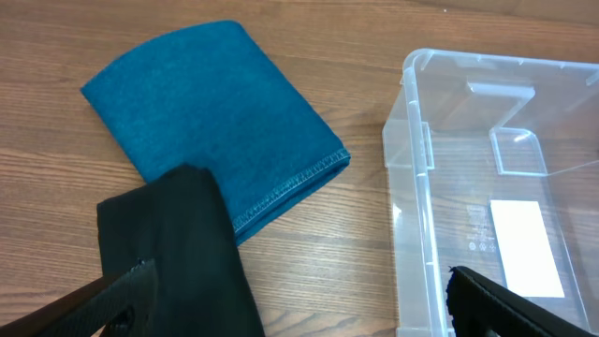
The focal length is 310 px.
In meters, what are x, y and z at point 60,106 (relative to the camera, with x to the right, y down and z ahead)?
(-0.341, -0.089, 0.426)

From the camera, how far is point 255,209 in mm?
348

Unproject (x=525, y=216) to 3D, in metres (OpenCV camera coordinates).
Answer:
(0.312, 0.066, 0.418)

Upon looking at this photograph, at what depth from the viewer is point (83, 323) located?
6.6cm

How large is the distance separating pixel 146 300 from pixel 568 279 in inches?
19.98

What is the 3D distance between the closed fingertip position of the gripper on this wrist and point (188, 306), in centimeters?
25.2

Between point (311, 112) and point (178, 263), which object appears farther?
point (311, 112)

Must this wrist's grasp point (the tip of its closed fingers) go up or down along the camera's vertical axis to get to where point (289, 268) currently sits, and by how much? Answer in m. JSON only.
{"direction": "down", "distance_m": 0.087}

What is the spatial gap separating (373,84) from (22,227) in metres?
0.51

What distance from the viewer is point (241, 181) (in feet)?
1.16

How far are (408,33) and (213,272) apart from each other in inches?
19.60

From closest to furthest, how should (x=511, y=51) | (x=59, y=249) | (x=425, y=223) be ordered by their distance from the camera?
1. (x=425, y=223)
2. (x=59, y=249)
3. (x=511, y=51)

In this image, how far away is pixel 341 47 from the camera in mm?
508

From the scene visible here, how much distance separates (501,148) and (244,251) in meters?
0.40

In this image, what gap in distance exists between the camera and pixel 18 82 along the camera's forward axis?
0.43 m

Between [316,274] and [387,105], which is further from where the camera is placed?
[387,105]

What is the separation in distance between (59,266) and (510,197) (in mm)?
589

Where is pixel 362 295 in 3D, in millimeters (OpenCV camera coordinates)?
(75, 153, 367)

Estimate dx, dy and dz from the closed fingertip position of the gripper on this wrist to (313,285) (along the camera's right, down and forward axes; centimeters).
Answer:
(1.6, 10.7, 27.1)

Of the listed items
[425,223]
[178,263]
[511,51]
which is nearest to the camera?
[425,223]

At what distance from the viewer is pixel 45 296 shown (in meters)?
0.34

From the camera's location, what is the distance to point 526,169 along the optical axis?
44.7 centimetres

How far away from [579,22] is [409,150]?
0.55 metres

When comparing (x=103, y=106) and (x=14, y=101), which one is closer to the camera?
(x=103, y=106)

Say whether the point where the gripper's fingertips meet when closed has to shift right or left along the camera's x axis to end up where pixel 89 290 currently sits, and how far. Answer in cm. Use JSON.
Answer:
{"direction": "left", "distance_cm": 4.8}

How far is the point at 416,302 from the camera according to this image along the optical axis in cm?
31.6

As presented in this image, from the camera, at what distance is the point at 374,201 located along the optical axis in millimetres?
412
